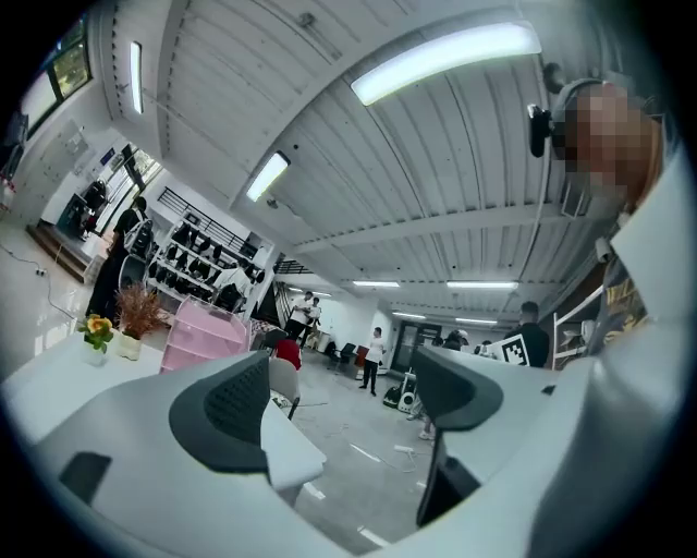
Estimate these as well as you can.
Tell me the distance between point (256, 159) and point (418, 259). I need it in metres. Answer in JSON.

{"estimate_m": 3.08}

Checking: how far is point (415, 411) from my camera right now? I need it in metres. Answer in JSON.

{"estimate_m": 2.40}

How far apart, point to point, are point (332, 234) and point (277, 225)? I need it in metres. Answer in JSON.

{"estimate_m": 1.36}

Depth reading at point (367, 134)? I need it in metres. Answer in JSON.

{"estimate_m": 1.30}

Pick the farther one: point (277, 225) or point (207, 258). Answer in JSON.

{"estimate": "point (277, 225)"}

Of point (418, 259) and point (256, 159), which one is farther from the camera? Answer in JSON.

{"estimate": "point (418, 259)"}

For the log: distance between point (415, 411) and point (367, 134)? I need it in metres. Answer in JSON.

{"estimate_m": 4.19}

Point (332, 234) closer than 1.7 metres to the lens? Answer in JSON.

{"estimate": false}

